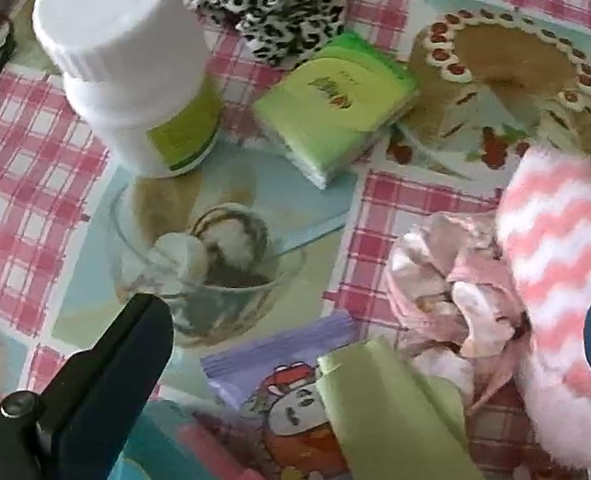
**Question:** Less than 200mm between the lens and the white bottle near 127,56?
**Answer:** Yes.

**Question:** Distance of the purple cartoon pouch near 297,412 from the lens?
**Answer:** 174mm.

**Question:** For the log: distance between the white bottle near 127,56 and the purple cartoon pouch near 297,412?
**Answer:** 132mm.

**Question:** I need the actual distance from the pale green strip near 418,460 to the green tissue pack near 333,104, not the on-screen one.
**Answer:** 146mm.

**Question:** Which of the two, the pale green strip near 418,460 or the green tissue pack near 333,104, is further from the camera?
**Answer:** The green tissue pack.

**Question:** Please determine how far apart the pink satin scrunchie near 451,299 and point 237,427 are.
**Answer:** 97mm.

